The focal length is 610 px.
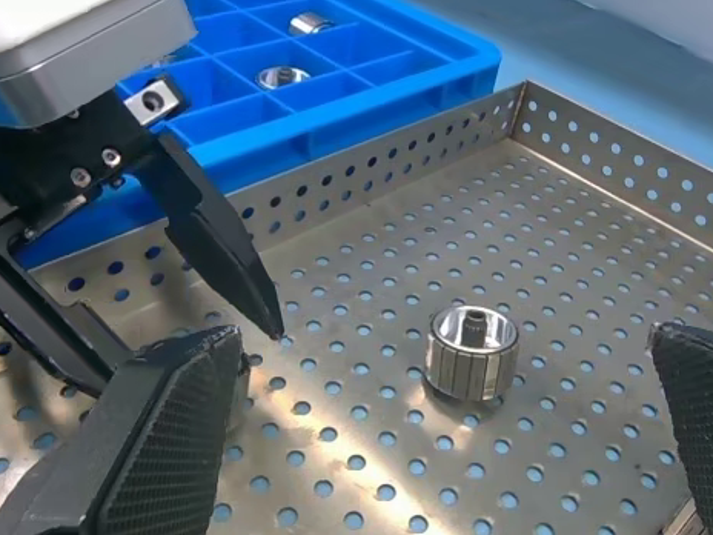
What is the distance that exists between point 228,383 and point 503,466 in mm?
158

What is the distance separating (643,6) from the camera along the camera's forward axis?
0.576 m

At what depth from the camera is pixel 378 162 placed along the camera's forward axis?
1.084ft

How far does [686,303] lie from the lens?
0.991 ft

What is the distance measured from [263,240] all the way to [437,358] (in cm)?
11.1

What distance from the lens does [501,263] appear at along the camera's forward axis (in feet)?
1.026

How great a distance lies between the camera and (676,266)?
0.323 m

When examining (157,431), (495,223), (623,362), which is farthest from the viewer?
(495,223)

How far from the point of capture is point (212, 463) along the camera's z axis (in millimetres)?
88

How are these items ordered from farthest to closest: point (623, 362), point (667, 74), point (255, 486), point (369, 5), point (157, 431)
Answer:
point (667, 74) → point (369, 5) → point (623, 362) → point (255, 486) → point (157, 431)

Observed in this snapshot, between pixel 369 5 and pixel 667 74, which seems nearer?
pixel 369 5

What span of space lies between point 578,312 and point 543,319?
2.0cm

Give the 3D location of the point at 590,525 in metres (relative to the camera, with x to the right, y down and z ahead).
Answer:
(0.082, 0.090, 0.209)

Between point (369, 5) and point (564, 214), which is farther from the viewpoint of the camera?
point (369, 5)

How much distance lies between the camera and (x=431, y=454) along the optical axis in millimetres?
225

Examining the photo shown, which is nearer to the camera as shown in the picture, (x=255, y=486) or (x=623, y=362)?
(x=255, y=486)

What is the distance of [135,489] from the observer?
0.064m

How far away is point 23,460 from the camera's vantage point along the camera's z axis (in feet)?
0.690

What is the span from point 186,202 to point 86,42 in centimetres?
9.2

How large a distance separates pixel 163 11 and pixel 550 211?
0.884 feet

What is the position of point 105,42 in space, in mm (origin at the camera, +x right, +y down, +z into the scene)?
(-52, -46, 126)

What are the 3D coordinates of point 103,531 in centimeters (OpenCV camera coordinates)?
(-2.4, 2.5, 5.8)

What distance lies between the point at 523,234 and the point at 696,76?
32.6 centimetres
